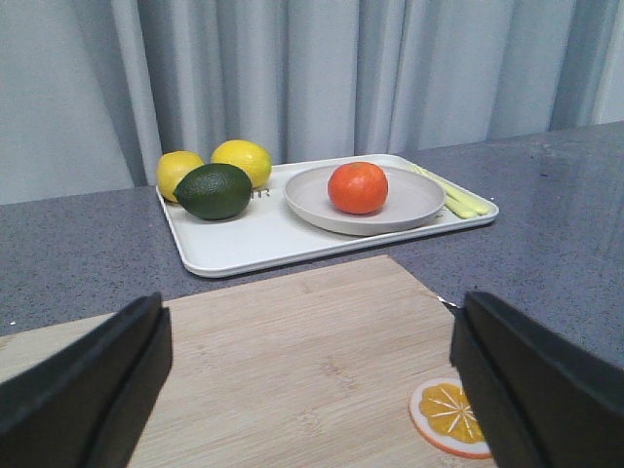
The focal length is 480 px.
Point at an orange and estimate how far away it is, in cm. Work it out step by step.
Position in the image: (358, 184)
Endpoints: (328, 188), (387, 188)
Size in pixels = 387 - 328 = 59 px
Real size: about 6.9 cm
Depth = focal length * real size / size in pixels = 480 * 6.9 / 59 = 56.1 cm
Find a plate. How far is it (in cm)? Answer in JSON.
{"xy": [414, 200], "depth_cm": 62.1}
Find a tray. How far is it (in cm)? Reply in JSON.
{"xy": [267, 238], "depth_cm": 52.0}
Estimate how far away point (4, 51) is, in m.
0.531
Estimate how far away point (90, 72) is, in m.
0.582
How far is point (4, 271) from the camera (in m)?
0.451
